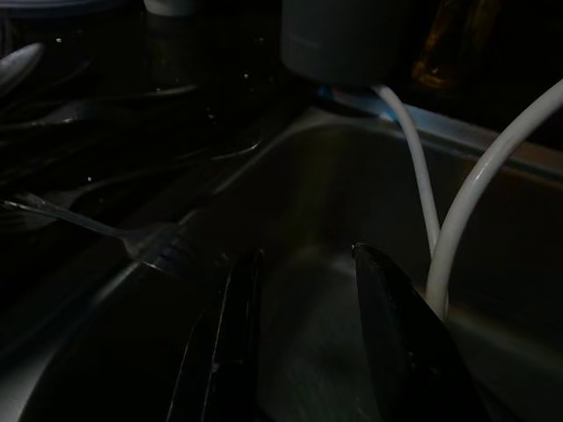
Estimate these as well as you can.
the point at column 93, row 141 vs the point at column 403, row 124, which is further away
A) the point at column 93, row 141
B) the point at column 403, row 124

B

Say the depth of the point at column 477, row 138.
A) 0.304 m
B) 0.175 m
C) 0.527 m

A

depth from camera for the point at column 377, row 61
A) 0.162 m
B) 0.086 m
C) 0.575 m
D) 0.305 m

D

